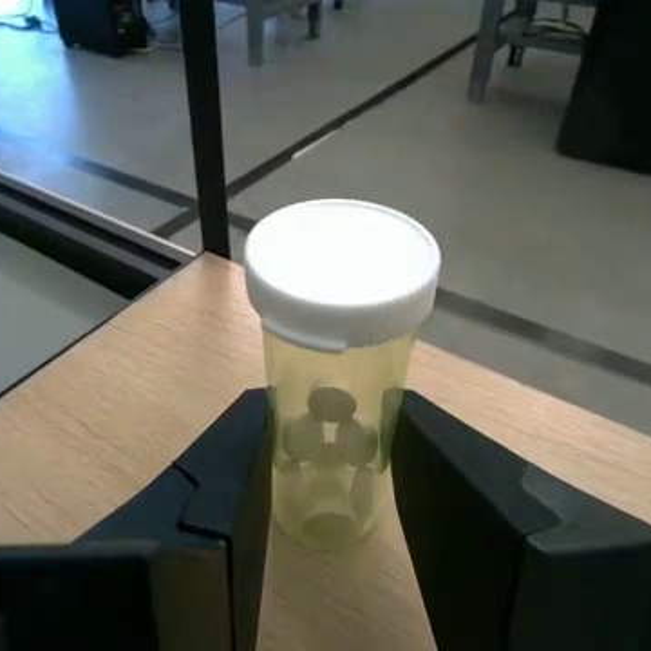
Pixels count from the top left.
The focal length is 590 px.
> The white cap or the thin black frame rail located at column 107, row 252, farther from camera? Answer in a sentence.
My answer is the thin black frame rail.
